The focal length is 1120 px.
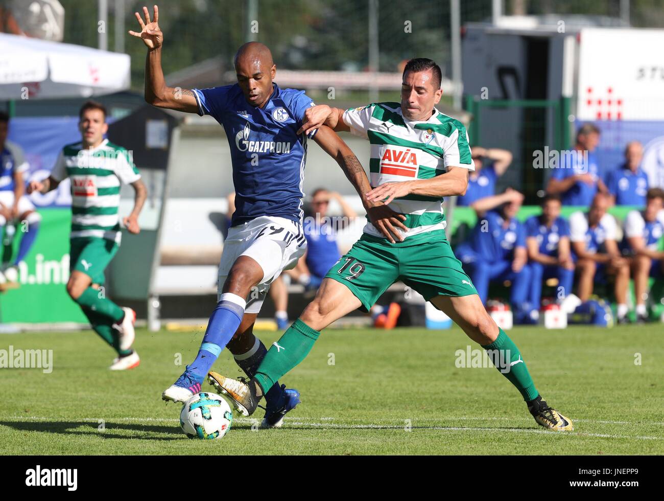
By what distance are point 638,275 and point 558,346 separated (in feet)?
12.0

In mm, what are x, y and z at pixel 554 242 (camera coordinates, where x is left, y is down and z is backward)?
(-3198, -114, -16062)

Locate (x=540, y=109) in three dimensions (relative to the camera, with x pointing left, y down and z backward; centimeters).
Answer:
(-349, -237, -1872)

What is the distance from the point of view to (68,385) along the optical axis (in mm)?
9812

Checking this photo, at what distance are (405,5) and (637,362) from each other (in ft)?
84.2

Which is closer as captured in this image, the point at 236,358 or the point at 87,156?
the point at 236,358

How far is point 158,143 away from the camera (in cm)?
1608

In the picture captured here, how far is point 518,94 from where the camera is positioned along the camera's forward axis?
1973cm

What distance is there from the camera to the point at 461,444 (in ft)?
21.0

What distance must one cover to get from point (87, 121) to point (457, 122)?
548 cm

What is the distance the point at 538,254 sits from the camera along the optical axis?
16.0 m

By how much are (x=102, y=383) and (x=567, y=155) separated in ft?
31.4

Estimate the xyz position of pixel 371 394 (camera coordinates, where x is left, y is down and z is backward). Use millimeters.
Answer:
(-326, 1183, -9195)

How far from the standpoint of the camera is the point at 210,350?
21.4 ft

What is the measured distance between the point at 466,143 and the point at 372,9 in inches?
1201

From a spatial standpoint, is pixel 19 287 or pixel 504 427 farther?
pixel 19 287

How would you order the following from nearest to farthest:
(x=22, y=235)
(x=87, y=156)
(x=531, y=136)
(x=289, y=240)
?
(x=289, y=240)
(x=87, y=156)
(x=22, y=235)
(x=531, y=136)

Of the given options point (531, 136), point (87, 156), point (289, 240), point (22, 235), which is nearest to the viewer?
point (289, 240)

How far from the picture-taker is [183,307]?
55.0 feet

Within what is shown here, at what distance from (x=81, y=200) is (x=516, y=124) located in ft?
30.8

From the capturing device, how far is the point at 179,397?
612 cm

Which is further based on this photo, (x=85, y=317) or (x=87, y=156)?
(x=85, y=317)

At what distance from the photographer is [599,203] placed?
1605 centimetres
